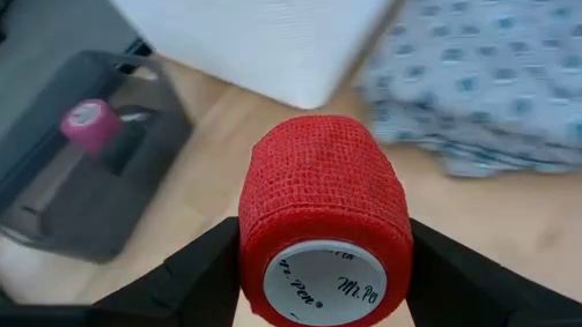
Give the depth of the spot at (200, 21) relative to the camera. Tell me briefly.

Around 13.7 inches.

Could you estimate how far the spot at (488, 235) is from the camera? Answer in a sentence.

It's 11.3 inches away.

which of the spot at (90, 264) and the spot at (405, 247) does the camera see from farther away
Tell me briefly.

The spot at (90, 264), I'd say.

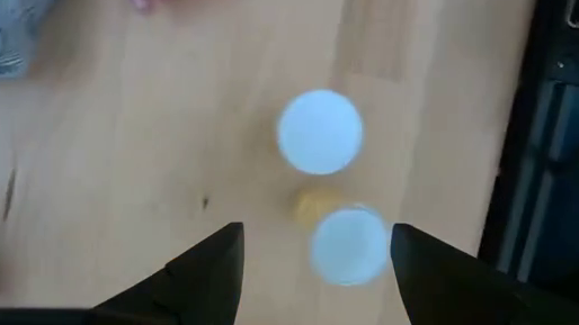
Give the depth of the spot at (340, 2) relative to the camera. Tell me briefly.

Around 6.7 inches.

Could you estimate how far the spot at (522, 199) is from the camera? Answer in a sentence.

It's 7.5 inches away.

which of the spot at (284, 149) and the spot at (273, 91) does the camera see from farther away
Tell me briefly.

The spot at (273, 91), I'd say.

